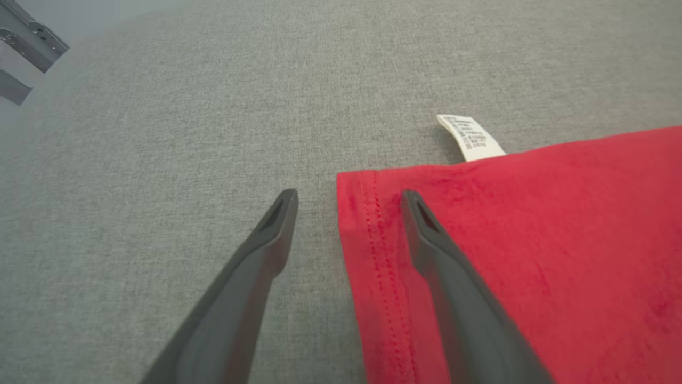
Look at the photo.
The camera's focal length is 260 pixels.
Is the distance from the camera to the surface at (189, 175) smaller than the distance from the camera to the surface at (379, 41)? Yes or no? Yes.
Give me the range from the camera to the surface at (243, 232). 122 mm.
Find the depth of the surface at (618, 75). 143 mm.
